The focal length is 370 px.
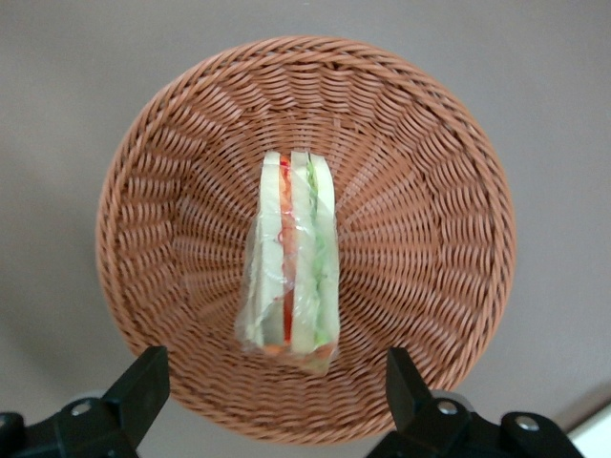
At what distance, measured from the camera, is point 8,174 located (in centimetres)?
31.9

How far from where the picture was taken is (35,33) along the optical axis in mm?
298

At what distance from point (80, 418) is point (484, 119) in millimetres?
307

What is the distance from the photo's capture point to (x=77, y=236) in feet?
1.065

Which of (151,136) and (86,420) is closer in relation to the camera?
(86,420)

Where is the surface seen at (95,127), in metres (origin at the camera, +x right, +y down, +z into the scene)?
(-0.178, -0.089, 0.308)

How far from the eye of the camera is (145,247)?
0.947 ft

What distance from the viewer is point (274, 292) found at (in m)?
0.198

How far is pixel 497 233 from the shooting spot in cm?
24.9

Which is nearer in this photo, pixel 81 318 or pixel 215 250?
pixel 215 250

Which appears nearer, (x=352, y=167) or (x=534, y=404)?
(x=352, y=167)

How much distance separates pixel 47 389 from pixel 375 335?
12.41 inches

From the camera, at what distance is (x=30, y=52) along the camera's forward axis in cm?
30.1

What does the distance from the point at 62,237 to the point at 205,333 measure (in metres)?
0.154

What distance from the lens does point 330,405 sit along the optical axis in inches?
11.62

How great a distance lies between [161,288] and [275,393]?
4.99 inches

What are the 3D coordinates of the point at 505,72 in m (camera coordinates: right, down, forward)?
(0.151, -0.123, 0.281)
